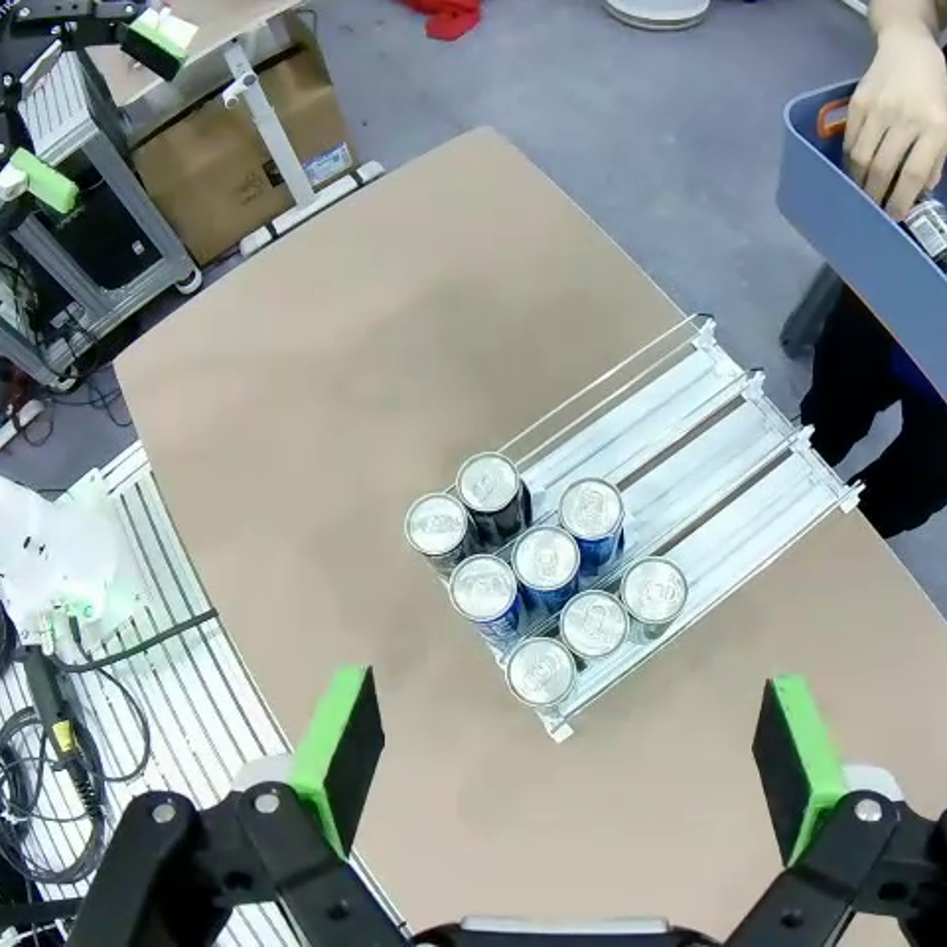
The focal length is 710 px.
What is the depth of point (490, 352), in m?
0.757
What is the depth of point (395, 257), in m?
0.807
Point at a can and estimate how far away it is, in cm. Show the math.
Location: (547, 553)
Edges: (515, 570), (577, 570)
Apparent size = 577 - 515 = 62 px
Actual size: about 4.6 cm
Depth = focal length * actual size / apparent size = 710 * 4.6 / 62 = 52.7 cm
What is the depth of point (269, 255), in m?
0.822
